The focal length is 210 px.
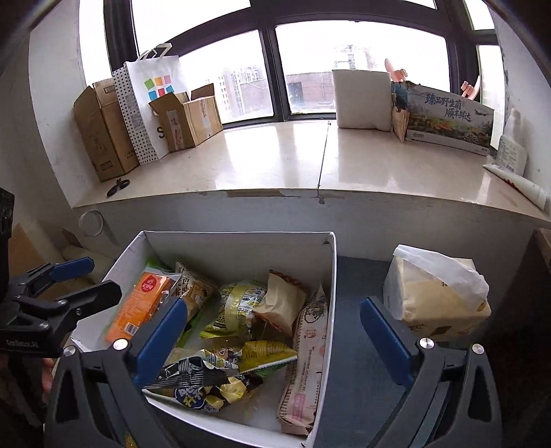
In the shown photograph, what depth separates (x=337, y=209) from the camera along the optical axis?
0.288m

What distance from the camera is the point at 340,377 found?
0.665 feet

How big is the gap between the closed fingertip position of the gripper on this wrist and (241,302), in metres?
0.123

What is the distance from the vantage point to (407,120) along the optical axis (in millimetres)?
362

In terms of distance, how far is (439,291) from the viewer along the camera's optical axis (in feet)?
0.564

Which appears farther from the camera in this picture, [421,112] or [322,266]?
[421,112]

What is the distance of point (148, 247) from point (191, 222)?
0.348ft

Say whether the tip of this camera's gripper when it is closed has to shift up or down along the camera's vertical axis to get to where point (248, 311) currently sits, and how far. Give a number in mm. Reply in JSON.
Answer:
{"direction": "down", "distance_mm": 45}

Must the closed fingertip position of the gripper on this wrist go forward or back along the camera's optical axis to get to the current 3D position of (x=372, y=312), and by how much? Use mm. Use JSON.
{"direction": "back", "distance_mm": 35}

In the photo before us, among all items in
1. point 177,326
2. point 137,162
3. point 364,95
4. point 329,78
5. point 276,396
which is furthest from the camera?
point 137,162

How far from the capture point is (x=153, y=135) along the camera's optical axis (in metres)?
0.580

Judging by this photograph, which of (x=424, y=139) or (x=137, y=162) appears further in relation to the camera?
(x=137, y=162)

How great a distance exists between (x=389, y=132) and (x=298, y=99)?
378 millimetres

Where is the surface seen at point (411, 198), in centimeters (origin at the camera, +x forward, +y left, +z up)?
(23.9, -18.9, 5.4)

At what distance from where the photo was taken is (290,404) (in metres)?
0.150

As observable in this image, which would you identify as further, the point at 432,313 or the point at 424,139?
the point at 424,139

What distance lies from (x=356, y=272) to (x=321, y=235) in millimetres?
135

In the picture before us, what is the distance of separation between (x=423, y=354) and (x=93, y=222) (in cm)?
74.8

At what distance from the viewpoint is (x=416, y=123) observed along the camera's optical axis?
0.382 metres

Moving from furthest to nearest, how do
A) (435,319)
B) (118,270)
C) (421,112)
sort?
1. (421,112)
2. (118,270)
3. (435,319)

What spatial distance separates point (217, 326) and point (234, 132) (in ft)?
2.165

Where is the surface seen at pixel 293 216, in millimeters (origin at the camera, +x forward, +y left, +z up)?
(316, -32, 33)

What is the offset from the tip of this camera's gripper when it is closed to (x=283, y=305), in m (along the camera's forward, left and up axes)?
(0.099, -0.013, -0.038)

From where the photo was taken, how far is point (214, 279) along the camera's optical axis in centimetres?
31.6

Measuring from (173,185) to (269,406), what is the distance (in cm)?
41.6

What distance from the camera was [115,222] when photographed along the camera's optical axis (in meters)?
0.489

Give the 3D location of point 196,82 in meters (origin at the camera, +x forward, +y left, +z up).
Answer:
(0.686, 0.323, 0.670)
